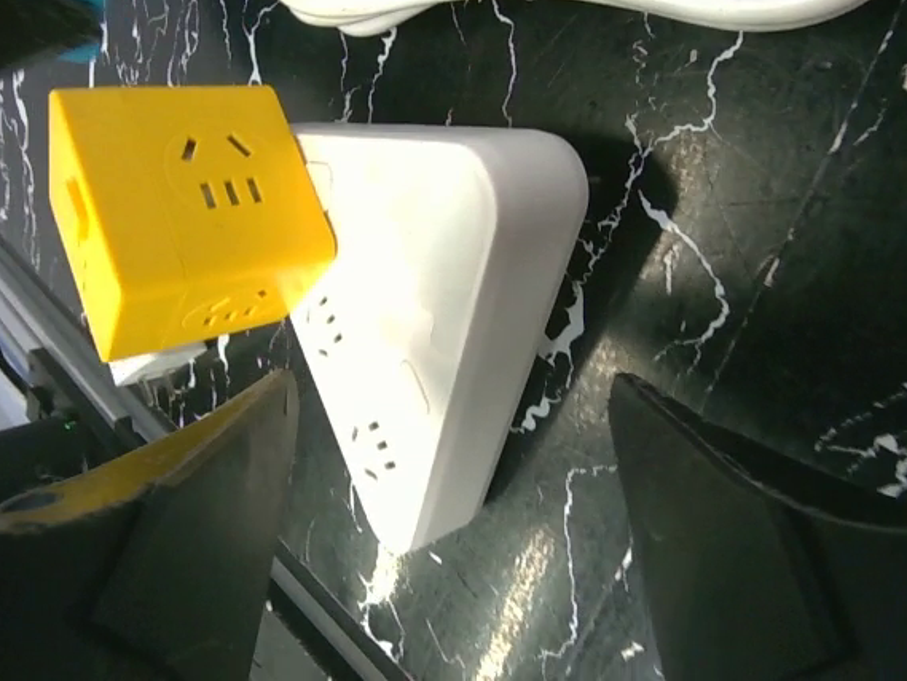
Q: how far are the fingertips from the yellow cube in cm? A rough figure will do.
8 centimeters
